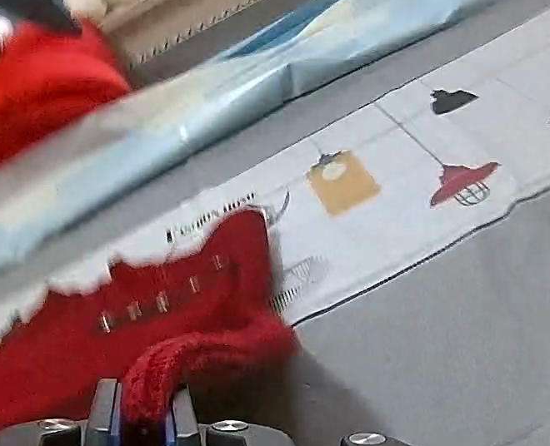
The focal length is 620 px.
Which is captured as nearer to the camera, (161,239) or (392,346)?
(392,346)

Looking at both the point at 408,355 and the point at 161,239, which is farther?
the point at 161,239

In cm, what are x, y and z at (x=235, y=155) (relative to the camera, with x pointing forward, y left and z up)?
(85.5, 5.3, 9.3)

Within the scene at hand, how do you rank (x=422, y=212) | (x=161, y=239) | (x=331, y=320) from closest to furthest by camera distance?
(x=331, y=320)
(x=422, y=212)
(x=161, y=239)

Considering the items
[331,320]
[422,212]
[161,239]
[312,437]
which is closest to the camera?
[312,437]

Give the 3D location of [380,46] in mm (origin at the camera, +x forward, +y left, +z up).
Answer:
(890, -162, 258)

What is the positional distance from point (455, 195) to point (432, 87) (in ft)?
0.755

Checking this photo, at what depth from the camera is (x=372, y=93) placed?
81.8 centimetres

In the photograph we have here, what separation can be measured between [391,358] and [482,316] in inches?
2.99

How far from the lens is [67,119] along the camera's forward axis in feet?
3.351

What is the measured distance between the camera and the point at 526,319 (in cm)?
42.4

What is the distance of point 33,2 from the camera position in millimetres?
1123

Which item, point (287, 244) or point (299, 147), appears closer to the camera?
point (287, 244)

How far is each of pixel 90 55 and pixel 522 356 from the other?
99.1 centimetres

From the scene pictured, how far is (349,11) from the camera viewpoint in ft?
3.295

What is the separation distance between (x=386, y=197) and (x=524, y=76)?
23.9 centimetres

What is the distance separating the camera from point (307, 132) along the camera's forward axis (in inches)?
31.80

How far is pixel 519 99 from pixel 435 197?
0.175m

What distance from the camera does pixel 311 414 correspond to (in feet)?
1.461

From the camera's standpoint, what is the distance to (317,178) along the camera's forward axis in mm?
709

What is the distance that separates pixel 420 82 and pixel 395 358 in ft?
1.446

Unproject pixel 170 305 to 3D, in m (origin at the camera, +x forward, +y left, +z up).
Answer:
(0.557, 0.094, -0.075)

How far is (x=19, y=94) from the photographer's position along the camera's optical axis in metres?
0.981
